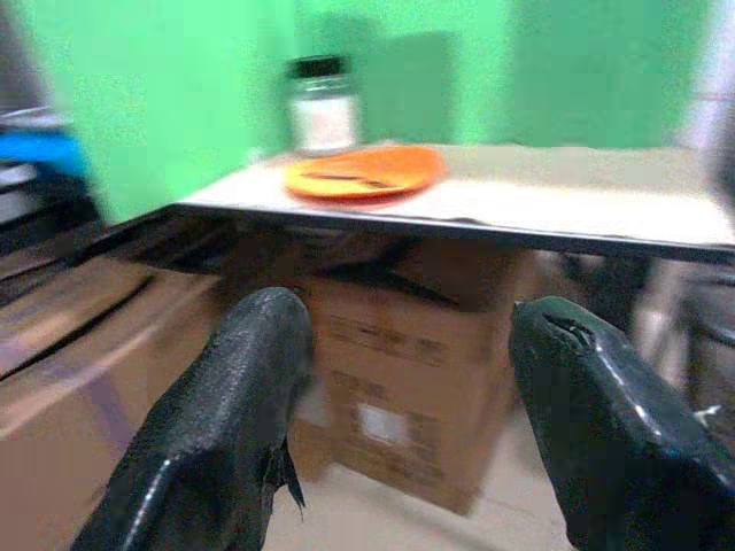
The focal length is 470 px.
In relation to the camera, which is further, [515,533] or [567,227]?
[515,533]

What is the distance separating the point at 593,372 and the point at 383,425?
0.89 m

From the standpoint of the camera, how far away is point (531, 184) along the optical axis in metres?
0.59

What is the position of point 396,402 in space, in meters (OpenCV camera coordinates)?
(0.048, 0.232, 0.863)

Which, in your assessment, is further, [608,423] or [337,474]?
[337,474]

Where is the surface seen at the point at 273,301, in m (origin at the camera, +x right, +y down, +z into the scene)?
(-0.019, 0.005, 0.090)

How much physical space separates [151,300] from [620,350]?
82.6 centimetres

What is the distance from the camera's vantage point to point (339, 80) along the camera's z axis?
2.559 feet

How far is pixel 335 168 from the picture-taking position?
72.2 cm

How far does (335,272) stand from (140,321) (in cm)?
31.9

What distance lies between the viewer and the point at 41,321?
76.7cm

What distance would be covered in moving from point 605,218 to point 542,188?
108 mm

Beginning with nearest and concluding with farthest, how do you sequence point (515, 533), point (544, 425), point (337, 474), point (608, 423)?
point (608, 423) → point (544, 425) → point (515, 533) → point (337, 474)

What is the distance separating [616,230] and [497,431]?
68.3 centimetres

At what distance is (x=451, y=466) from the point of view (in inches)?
34.44

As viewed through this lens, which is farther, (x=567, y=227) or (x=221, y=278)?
(x=221, y=278)

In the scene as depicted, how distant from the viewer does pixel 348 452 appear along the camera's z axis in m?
1.01

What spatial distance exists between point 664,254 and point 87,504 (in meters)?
0.77

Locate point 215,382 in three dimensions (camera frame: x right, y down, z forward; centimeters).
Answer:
(-2.2, 1.5, 6.6)

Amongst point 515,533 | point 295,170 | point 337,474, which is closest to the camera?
point 295,170

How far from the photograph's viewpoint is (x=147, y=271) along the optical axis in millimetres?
873

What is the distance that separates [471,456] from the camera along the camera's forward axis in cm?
84.5

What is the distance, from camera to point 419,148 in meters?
0.73
